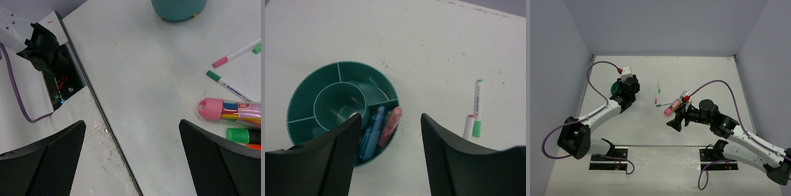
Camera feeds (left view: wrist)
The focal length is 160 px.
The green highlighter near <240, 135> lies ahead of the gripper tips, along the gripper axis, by 5.3 cm.
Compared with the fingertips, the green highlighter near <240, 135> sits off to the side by 19.3 cm to the right.
